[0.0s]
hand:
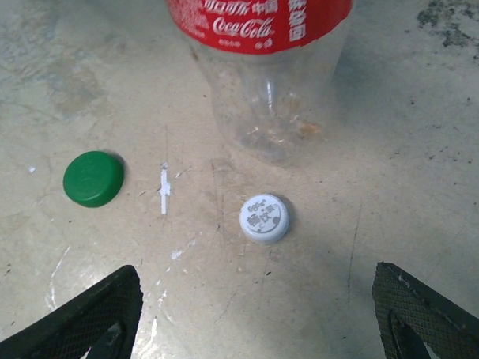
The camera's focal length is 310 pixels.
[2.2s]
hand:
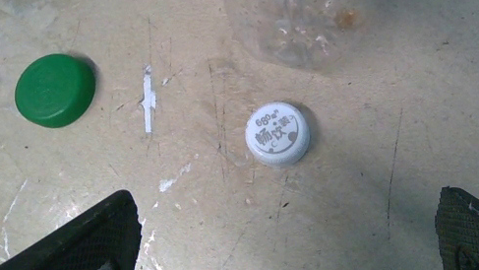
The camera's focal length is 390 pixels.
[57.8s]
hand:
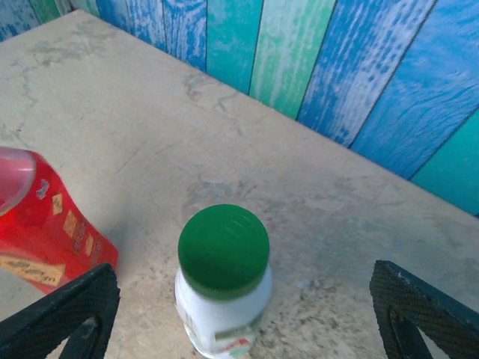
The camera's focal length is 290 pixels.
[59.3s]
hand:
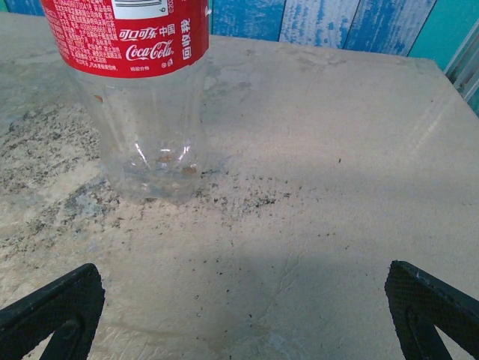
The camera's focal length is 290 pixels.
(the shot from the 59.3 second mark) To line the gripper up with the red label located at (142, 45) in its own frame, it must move 7cm up.
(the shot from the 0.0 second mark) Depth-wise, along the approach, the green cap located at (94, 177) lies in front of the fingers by 12cm.
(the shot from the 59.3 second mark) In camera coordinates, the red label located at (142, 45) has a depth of 12cm.
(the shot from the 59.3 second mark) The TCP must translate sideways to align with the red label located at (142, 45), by 4cm to the left.
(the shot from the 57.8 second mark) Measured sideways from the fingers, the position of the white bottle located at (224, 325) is 1cm to the left.
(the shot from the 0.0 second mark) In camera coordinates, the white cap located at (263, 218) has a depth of 19cm.
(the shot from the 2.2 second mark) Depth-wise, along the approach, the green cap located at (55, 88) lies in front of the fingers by 11cm.
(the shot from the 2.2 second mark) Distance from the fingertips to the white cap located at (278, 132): 8cm.
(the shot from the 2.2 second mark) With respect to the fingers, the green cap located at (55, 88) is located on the left.
